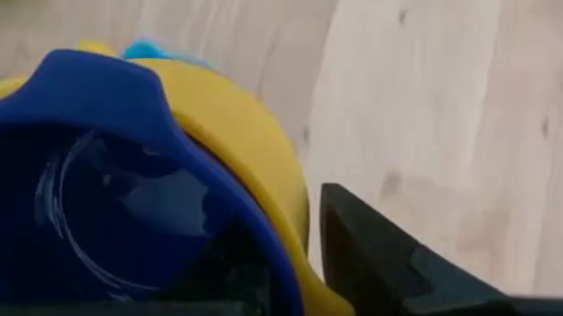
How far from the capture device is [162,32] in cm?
22.1

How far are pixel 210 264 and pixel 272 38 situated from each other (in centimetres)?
18.1

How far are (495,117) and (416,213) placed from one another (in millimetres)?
70

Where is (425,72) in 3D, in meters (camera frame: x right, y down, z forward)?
(0.075, -0.046, 0.254)

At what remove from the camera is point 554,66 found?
27.5cm

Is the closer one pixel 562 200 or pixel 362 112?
pixel 362 112

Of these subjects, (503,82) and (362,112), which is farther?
(503,82)

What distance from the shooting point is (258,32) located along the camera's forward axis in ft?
0.765

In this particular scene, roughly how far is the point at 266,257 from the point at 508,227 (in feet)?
0.730

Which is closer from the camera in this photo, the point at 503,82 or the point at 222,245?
the point at 222,245

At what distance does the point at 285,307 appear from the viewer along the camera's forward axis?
0.071m

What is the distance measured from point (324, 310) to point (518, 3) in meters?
0.258

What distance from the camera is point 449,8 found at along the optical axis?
26.2 centimetres

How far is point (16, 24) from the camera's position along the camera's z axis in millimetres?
204

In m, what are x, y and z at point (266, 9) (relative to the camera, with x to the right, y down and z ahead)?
(-0.008, -0.075, 0.235)

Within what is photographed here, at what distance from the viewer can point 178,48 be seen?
222 mm

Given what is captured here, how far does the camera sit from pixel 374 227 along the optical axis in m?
0.084
